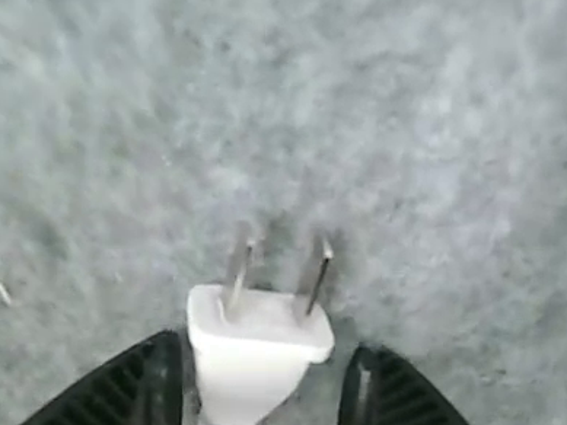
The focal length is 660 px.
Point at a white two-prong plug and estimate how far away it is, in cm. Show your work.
Position in the image: (255, 339)
Edge pixels: (194, 354), (330, 353)
Apparent size = √((330 − 194)² + (354 − 353)²) = 136 px
True size ≈ 2.3 cm
Distance from the camera = focal length × true size ÷ apparent size = 660 × 2.3 ÷ 136 = 11.2 cm
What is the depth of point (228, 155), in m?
0.108
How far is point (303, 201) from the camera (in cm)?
11.1
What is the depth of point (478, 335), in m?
0.122
